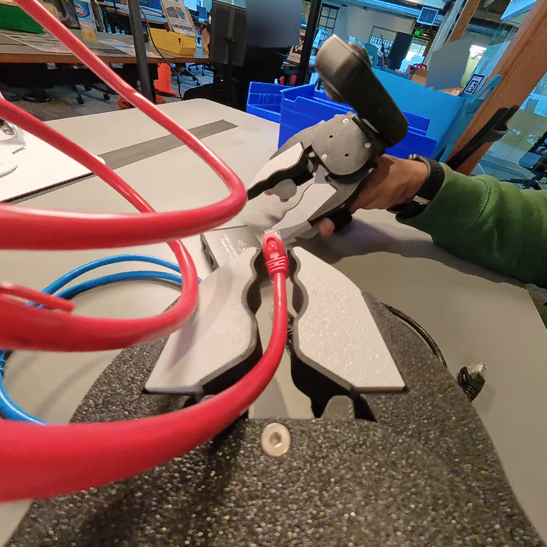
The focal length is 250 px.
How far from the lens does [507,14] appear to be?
4058 mm

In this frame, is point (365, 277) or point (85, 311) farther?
point (365, 277)

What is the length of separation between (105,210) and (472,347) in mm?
406

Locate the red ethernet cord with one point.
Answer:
(277, 311)

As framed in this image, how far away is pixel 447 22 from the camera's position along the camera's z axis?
182.09 inches

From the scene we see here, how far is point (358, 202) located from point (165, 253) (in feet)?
0.705

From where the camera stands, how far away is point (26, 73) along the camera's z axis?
1.213 m

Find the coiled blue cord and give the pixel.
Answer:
(116, 273)

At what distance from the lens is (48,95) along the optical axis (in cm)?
293.0

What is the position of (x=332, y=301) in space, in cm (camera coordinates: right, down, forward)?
(2.1, 1.0, 9.0)

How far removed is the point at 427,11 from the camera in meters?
4.856

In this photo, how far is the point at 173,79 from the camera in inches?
173.88

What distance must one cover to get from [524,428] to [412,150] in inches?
15.75

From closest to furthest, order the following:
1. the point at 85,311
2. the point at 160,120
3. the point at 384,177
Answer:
the point at 160,120, the point at 85,311, the point at 384,177

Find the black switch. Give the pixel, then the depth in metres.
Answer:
(229, 247), 0.245 metres

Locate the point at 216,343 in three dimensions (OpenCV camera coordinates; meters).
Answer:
(-0.017, 0.021, 0.075)

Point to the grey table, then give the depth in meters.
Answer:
[430,311], 0.261 meters

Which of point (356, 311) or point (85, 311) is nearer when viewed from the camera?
point (356, 311)

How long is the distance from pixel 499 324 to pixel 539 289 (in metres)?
0.143

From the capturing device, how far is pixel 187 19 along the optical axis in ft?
7.368

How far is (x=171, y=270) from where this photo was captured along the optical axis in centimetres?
23.7
